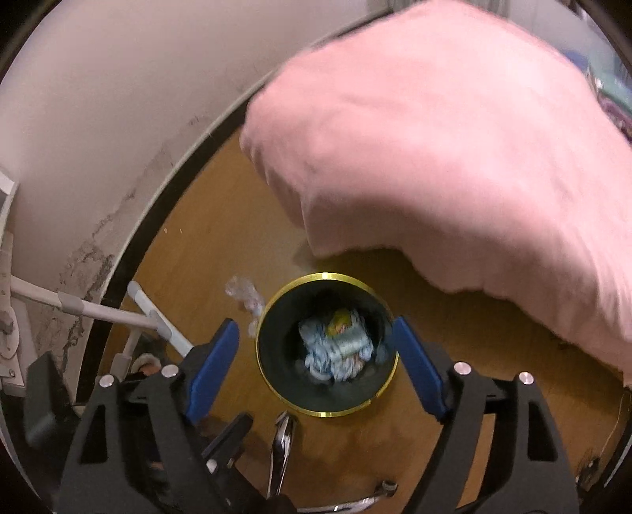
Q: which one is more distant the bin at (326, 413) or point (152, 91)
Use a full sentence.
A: In this photo, of the bin at (326, 413) and point (152, 91), the more distant one is point (152, 91).
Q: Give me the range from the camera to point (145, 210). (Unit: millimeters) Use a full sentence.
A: The depth of point (145, 210) is 750 millimeters.
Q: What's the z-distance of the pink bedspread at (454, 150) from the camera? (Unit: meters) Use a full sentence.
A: Along the camera's viewing axis, the pink bedspread at (454, 150) is 0.26 meters out.
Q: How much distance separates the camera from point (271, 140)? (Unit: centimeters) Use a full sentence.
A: From where the picture was taken, point (271, 140) is about 35 centimeters away.
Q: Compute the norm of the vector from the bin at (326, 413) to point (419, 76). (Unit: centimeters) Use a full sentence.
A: In the real scene, the bin at (326, 413) and point (419, 76) are separated by 64 centimeters, point to point.
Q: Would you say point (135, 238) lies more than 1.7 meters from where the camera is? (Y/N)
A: N.
